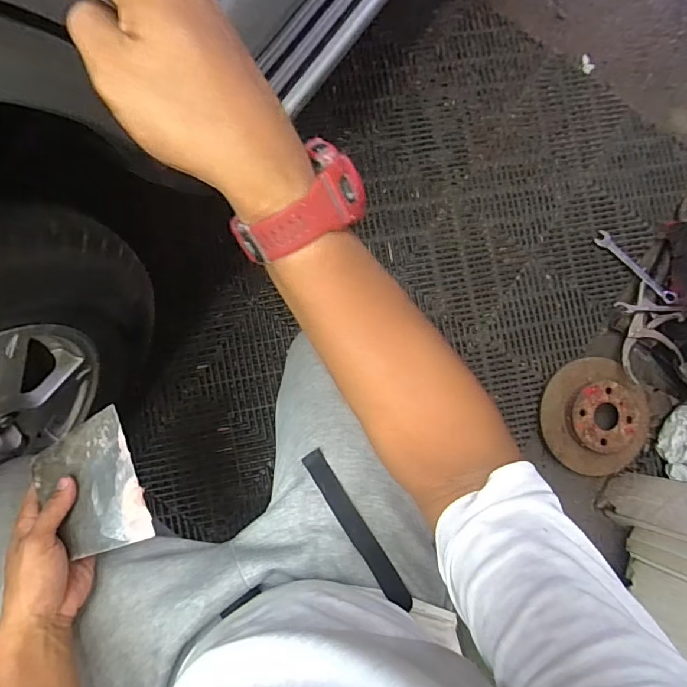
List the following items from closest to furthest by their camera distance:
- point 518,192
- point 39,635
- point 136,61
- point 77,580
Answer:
point 136,61, point 39,635, point 77,580, point 518,192

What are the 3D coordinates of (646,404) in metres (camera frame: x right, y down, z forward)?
(0.601, 0.124, 0.887)

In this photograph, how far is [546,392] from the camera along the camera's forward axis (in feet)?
2.914

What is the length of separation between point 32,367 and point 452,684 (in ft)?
2.198

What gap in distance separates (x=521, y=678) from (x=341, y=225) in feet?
0.839

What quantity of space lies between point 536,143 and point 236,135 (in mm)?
929

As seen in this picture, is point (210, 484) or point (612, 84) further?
point (612, 84)

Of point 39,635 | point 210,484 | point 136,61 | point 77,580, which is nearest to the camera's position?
point 136,61

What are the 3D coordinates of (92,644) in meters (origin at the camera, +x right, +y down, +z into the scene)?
(-0.256, 0.308, 0.455)

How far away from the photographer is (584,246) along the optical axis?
95.2 centimetres

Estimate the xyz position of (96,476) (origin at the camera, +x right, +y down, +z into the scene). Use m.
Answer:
(-0.250, 0.137, 0.470)

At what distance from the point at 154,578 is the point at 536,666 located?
0.423 meters

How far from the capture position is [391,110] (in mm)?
982

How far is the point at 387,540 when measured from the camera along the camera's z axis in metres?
0.504

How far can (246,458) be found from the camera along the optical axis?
860mm

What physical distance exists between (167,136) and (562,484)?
944 millimetres

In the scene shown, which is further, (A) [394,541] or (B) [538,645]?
(A) [394,541]

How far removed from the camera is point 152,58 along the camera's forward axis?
213 mm

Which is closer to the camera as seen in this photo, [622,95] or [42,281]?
[42,281]

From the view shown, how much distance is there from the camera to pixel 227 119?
8.67 inches

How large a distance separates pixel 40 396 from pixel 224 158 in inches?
20.44

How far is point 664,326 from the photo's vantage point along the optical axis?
89.8cm

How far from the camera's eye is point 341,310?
26.8 cm
